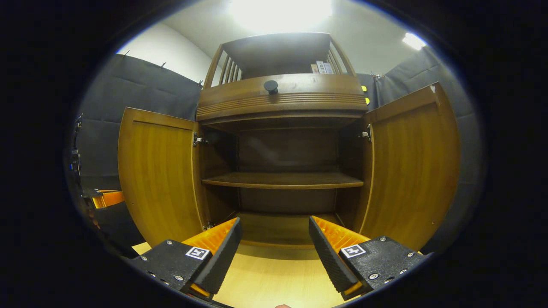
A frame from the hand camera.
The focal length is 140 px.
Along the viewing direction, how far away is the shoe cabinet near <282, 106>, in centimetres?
About 35.9 cm
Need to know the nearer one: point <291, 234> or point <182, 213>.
Point <182, 213>
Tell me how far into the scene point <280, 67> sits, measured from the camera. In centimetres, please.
About 70.7 cm
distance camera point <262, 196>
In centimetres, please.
About 79.1 cm
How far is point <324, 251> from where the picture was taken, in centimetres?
About 8.1 cm
